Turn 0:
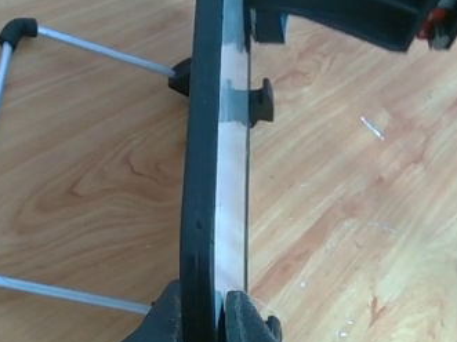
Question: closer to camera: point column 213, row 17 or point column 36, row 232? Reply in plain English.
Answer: Point column 213, row 17 and point column 36, row 232 differ in depth, and the closer of them is point column 213, row 17.

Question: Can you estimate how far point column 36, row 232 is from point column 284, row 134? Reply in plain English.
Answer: The real-world distance between point column 284, row 134 and point column 36, row 232 is approximately 7.8 in.

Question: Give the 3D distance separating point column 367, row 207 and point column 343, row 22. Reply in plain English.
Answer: Straight-line distance, point column 367, row 207 to point column 343, row 22: 7.1 in.

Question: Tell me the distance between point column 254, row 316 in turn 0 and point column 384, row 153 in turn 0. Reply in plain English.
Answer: The direct distance between point column 254, row 316 in turn 0 and point column 384, row 153 in turn 0 works out to 15.1 in.

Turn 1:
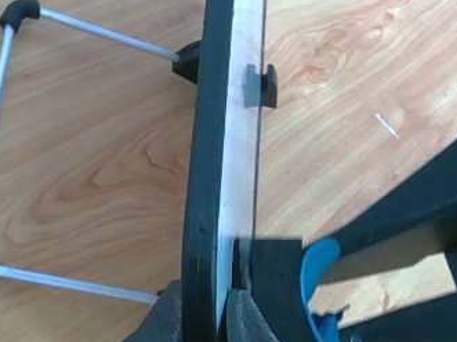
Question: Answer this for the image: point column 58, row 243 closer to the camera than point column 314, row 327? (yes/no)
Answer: no

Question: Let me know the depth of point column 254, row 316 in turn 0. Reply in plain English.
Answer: From the lens, point column 254, row 316 in turn 0 is about 4.6 in away.

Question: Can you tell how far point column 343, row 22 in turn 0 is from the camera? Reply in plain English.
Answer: The camera sees point column 343, row 22 in turn 0 at a depth of 11.6 in.

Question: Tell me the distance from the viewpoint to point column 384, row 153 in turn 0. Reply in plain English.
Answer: As far as I can tell, point column 384, row 153 in turn 0 is 18.9 in from the camera.

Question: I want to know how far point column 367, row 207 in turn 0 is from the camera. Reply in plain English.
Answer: The image puts point column 367, row 207 in turn 0 at a depth of 17.2 in.

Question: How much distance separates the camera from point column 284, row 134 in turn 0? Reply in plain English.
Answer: From the lens, point column 284, row 134 in turn 0 is about 16.7 in away.

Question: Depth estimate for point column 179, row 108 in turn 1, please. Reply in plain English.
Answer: Point column 179, row 108 in turn 1 lies at roughly 14.6 in from the camera.

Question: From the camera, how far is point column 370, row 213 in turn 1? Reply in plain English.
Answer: The depth of point column 370, row 213 in turn 1 is 6.9 in.

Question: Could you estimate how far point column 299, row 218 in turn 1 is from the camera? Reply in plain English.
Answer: As far as I can tell, point column 299, row 218 in turn 1 is 15.2 in from the camera.

